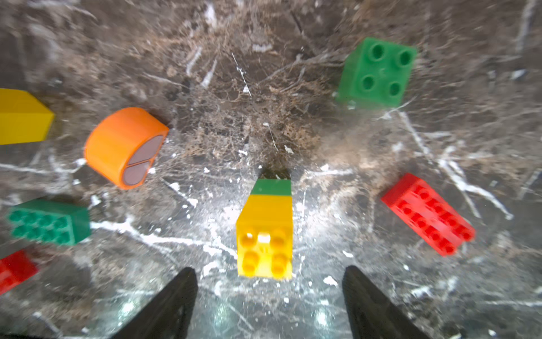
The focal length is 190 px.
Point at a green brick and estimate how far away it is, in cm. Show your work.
Position in the image: (268, 186)
Edge pixels: (254, 186), (291, 187)
Span in the image = √((291 - 254)² + (187 - 186)²) = 37 px
Actual span ≈ 3.1 cm
Depth = focal length · actual span / span in the image = 190 · 3.1 / 37 = 15.9 cm
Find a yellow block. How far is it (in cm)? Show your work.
Position in the image: (264, 224)
Edge pixels: (237, 237), (292, 237)
Span in the image = 292 - 237 = 55 px
Actual span ≈ 3.1 cm
Depth = focal length · actual span / span in the image = 190 · 3.1 / 55 = 10.7 cm
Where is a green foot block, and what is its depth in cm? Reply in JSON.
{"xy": [49, 215], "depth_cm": 18.6}
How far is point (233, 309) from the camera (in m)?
0.217
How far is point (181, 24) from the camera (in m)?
0.155
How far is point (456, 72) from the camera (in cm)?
14.5
